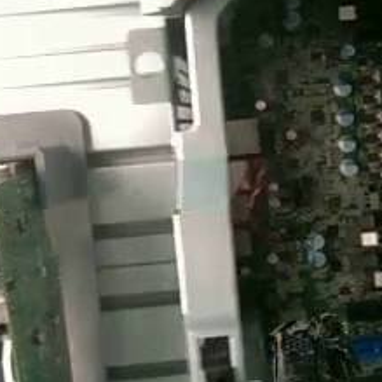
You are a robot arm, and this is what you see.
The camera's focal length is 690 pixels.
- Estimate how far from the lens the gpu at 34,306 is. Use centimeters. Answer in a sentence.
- Looking through the camera, the gpu at 34,306 is about 33.4 centimeters away.
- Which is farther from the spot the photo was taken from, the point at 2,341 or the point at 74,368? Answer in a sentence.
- Given the point at 2,341 and the point at 74,368, the farther one from the lens is the point at 74,368.
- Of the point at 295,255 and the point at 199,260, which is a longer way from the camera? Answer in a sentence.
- Of the point at 295,255 and the point at 199,260, the more distant from the viewpoint is the point at 295,255.
